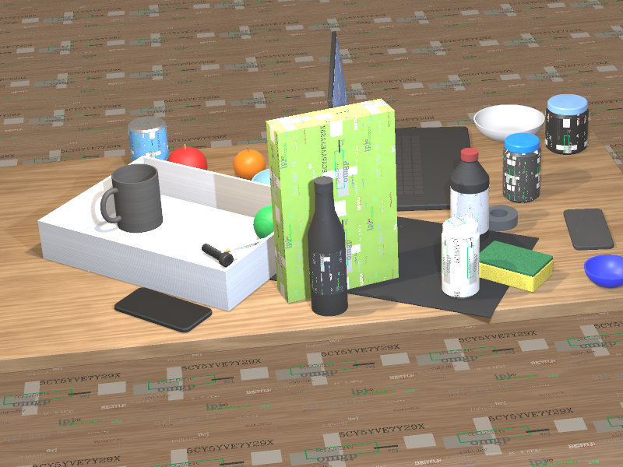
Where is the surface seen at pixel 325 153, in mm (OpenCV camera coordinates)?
(23, -126, 2361)

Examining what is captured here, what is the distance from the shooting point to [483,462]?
357.8 centimetres

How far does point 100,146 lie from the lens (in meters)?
5.338

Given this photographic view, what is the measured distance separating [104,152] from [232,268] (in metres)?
2.952

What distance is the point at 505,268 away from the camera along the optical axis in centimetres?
245.8

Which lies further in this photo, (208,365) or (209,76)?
(209,76)

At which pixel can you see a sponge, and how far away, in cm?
[515, 266], 245.7 cm

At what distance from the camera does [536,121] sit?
9.894 ft

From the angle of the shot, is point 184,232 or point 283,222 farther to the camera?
point 184,232

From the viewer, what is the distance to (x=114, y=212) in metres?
2.777

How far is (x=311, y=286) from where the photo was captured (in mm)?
2414

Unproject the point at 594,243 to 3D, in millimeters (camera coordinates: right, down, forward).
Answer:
(489, 17, 2575)

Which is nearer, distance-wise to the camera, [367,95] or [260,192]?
[260,192]

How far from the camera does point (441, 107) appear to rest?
5.499 metres

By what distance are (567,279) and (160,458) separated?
1496 mm

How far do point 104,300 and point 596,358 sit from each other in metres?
1.842

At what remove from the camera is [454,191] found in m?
2.579

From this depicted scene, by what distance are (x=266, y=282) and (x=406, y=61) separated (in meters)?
3.523
